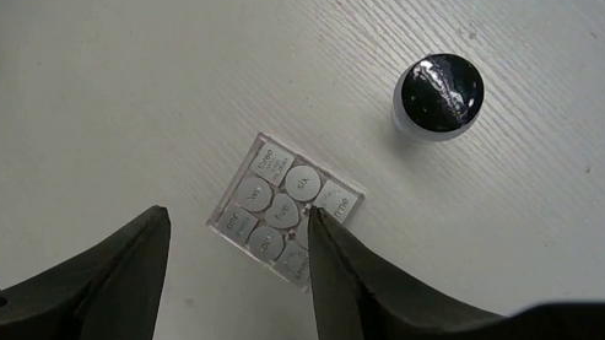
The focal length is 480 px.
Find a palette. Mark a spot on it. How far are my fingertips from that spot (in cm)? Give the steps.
Where the fingertips would meet: pixel (237, 219), depth ≈ 14.9 cm
Palette: pixel (262, 214), depth ≈ 27.9 cm
Ahead = object depth - fingertip depth = 27.9 - 14.9 = 13.0 cm
Right of the fingertips ≈ 0.9 cm
Down from the fingertips ≈ 1.2 cm
Straight-line distance = √(ahead² + right² + down²) = √(13.0² + 0.9² + 1.2²) = 13.1 cm
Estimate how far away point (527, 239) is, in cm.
25.1
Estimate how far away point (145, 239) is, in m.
0.119
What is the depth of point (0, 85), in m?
0.335
